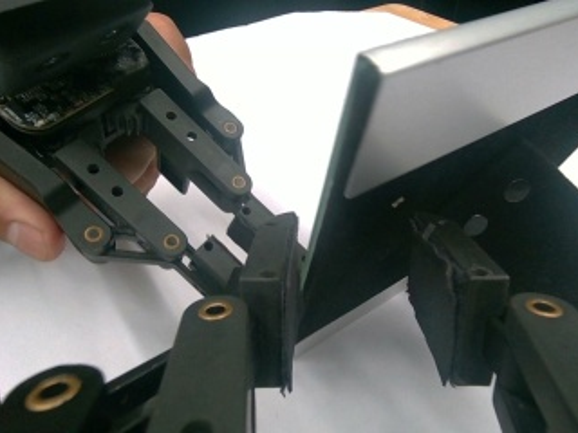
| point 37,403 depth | 54 millimeters. |
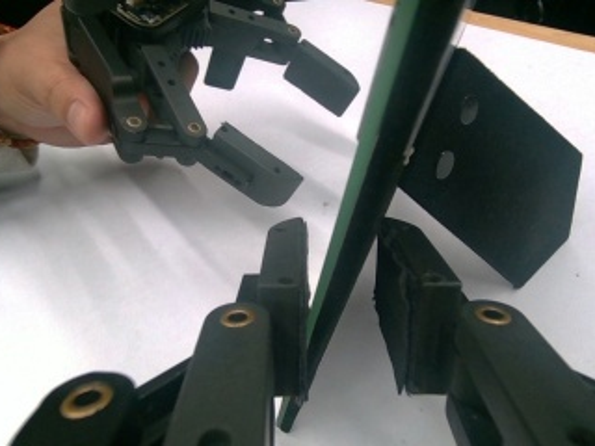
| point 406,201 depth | 225 millimeters. |
